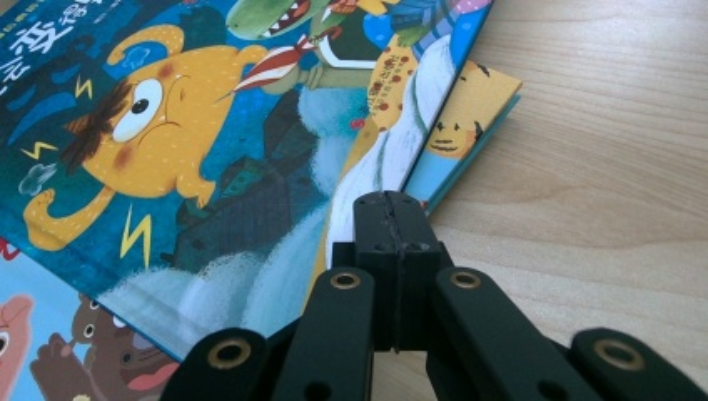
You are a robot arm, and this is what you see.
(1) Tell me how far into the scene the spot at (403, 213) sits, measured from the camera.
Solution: 8.8 cm.
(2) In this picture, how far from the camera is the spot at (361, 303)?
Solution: 6.2 cm.
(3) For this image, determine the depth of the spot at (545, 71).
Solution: 16.3 cm.
